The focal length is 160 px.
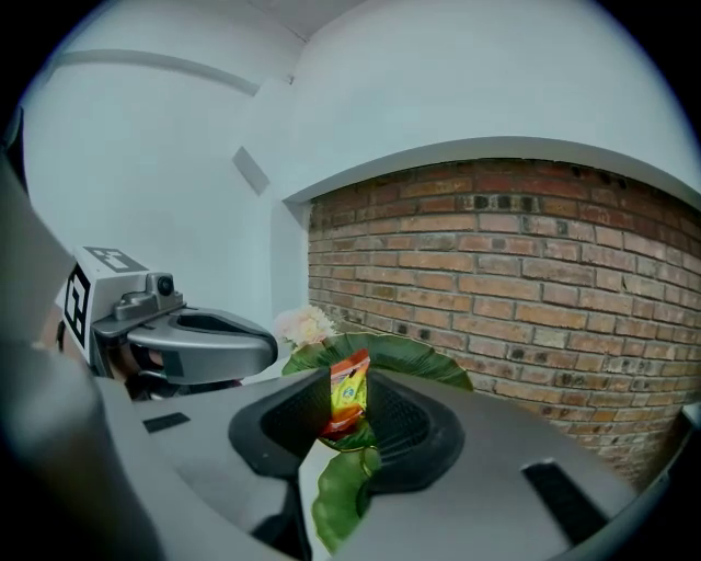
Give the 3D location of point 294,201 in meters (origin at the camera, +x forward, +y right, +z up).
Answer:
(0.700, -0.270, 0.406)

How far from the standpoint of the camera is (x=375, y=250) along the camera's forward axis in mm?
589

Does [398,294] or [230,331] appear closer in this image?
[230,331]

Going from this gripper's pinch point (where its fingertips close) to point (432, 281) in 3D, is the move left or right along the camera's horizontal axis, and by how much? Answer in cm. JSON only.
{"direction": "right", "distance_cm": 25.1}

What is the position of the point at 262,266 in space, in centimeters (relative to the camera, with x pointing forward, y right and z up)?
(70.8, -41.2, 9.8)

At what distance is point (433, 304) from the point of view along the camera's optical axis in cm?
48.0

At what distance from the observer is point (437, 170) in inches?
16.62

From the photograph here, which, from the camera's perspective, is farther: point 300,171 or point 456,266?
point 300,171

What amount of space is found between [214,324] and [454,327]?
54.2 cm

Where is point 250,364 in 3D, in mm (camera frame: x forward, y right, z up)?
(97, -69, -52)

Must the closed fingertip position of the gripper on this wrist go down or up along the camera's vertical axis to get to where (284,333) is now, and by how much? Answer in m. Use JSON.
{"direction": "down", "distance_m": 0.049}

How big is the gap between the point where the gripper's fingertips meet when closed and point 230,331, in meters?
0.092

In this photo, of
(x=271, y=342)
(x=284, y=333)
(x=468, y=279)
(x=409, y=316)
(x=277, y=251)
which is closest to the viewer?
(x=271, y=342)

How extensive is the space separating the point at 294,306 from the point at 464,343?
2.376 ft

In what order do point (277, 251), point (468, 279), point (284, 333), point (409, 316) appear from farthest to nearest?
1. point (277, 251)
2. point (409, 316)
3. point (468, 279)
4. point (284, 333)

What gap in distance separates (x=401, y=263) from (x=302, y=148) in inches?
24.00

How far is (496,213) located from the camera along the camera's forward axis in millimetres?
345

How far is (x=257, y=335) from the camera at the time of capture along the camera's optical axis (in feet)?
0.360

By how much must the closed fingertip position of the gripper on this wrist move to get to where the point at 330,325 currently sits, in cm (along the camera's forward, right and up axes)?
(25.5, -4.1, -3.1)

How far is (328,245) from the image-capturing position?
0.727 metres

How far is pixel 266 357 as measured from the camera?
10.4cm

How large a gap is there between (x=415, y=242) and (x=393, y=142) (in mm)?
297

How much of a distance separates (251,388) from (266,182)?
84.8cm

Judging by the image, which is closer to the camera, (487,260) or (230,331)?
(230,331)

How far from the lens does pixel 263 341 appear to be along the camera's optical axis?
0.107m

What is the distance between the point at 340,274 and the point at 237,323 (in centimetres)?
58.8

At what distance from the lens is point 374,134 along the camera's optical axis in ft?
1.247
